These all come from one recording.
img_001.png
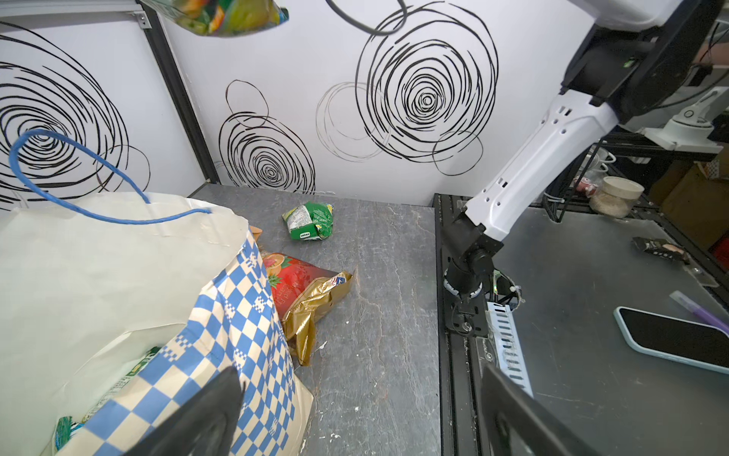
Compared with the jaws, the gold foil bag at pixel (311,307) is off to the left.
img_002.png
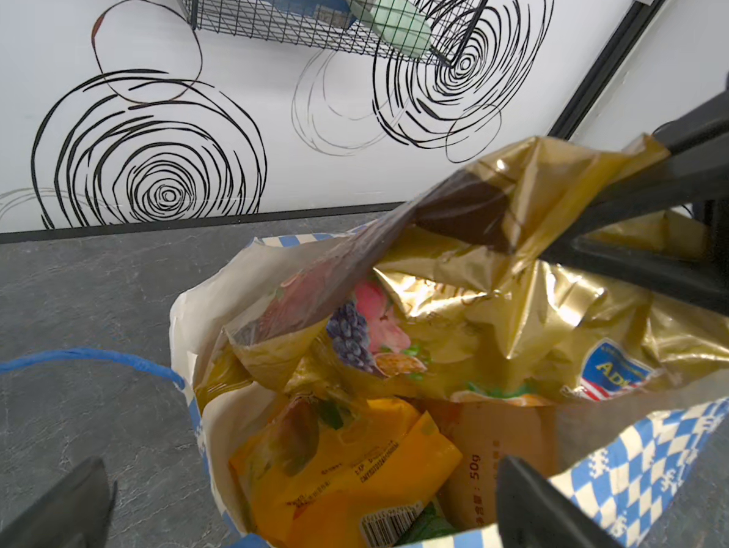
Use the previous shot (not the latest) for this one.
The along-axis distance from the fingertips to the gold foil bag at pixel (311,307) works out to 0.251 m.
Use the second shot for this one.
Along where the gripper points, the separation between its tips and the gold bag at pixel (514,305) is 0.094 m.
